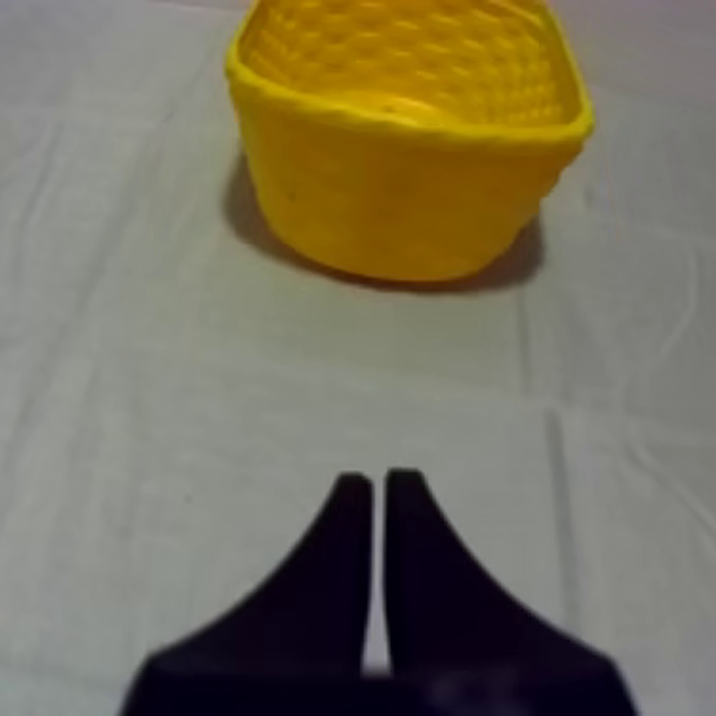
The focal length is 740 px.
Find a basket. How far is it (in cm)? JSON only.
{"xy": [402, 132], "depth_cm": 29.9}
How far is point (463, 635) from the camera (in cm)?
7.8
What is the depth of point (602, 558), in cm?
30.4
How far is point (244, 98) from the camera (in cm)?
30.6
